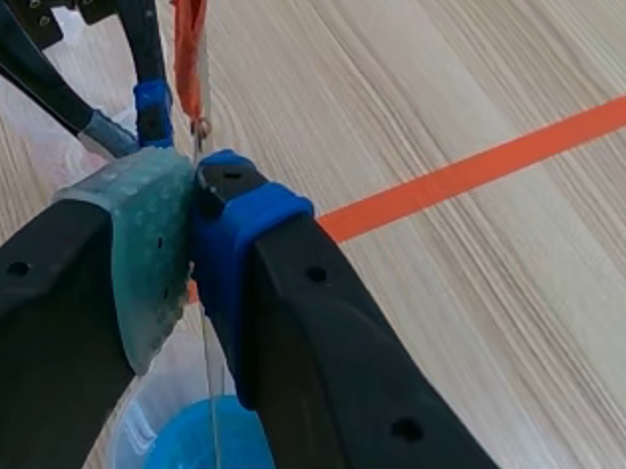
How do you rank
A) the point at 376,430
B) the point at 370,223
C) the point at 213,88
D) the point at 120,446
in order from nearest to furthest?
the point at 376,430, the point at 120,446, the point at 370,223, the point at 213,88

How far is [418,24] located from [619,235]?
7.51 inches

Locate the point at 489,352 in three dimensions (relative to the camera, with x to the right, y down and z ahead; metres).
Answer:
(0.094, 0.062, 0.428)

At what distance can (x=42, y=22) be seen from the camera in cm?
26.2

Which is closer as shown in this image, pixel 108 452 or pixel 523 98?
pixel 108 452

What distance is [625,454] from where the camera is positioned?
40.8 centimetres

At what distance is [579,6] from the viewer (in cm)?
54.5

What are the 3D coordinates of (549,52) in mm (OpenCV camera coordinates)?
(159, -123, 524)

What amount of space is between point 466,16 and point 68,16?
0.276 m

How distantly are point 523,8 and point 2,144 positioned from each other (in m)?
0.362

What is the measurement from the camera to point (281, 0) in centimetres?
53.5

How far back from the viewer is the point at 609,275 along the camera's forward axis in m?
0.452

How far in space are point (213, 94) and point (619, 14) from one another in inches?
11.38

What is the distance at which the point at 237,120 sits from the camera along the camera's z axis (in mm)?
488

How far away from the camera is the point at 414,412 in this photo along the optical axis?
71 millimetres

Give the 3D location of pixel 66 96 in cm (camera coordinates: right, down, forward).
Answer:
(-7.8, -4.4, 24.0)

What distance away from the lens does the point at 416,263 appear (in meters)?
0.450

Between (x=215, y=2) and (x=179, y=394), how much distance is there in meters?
0.274

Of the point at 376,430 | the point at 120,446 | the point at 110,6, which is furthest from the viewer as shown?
the point at 120,446

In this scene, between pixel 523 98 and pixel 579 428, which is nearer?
pixel 579 428

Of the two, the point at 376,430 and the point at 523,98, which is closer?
the point at 376,430

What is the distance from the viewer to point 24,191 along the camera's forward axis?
1.499ft

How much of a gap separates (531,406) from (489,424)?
0.025 m
